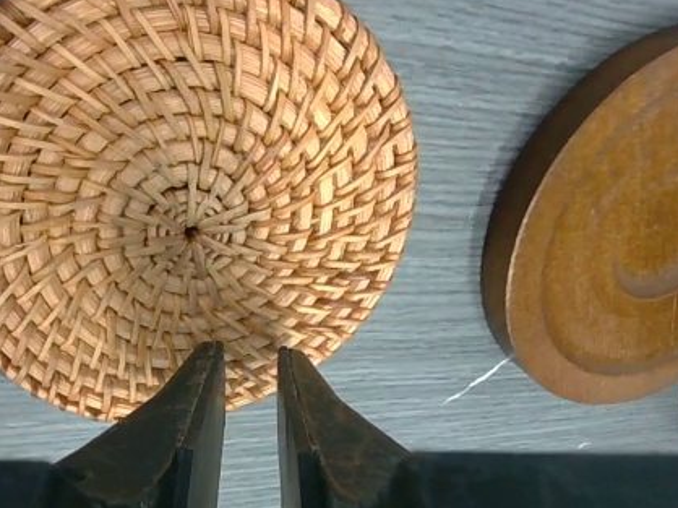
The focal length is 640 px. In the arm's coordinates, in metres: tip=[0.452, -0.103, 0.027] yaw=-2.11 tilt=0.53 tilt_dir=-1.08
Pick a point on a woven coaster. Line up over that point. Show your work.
Woven coaster: at (164, 151)
Spot straight below the gripper: (245, 352)
Gap right in the picture ≈ -0.017 m
Gap up in the picture ≈ 0.048 m
Picture right, in the arm's axes = (cos(yaw), sin(yaw)) = (cos(-2.11), sin(-2.11)) = (-0.513, -0.858)
Picture up, in the arm's axes = (-sin(yaw), cos(yaw)) = (0.858, -0.513)
Move = gap right × picture right + gap up × picture up = -0.017 × (-0.513, -0.858) + 0.048 × (0.858, -0.513) = (0.050, -0.010) m
Goal = tip + move = (0.452, -0.103) + (0.050, -0.010) = (0.502, -0.113) m
Distance to move = √(0.050² + (-0.010)²) = 0.051 m
Already lined up (within 0.02 m)? 0.051 ≥ 0.02, so no
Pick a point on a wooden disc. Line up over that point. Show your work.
Wooden disc: at (630, 252)
Spot straight below the gripper: (245, 352)
Gap right in the picture ≈ 0.108 m
Gap up in the picture ≈ 0.016 m
Picture right, in the arm's axes = (cos(yaw), sin(yaw)) = (cos(-2.11), sin(-2.11)) = (-0.513, -0.858)
Picture up, in the arm's axes = (-sin(yaw), cos(yaw)) = (0.858, -0.513)
Move = gap right × picture right + gap up × picture up = 0.108 × (-0.513, -0.858) + 0.016 × (0.858, -0.513) = (-0.042, -0.101) m
Goal = tip + move = (0.452, -0.103) + (-0.042, -0.101) = (0.410, -0.204) m
Distance to move = √((-0.042)² + (-0.101)²) = 0.109 m
Already lined up (within 0.02 m)? 0.109 ≥ 0.02, so no
